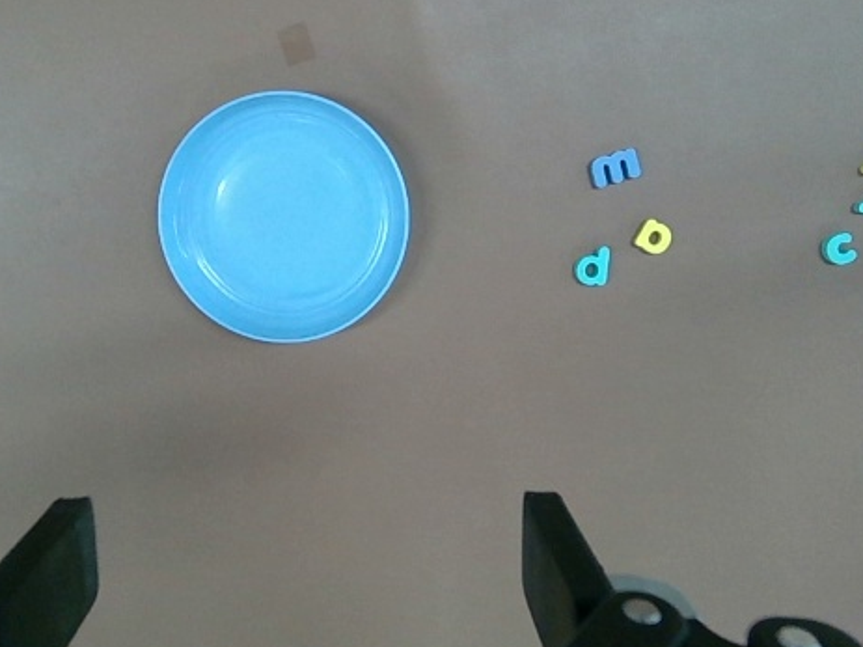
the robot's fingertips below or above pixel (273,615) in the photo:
above
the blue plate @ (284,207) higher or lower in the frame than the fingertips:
higher
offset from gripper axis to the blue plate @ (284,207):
50 millimetres to the left, 48 millimetres up
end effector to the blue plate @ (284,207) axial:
422 millimetres
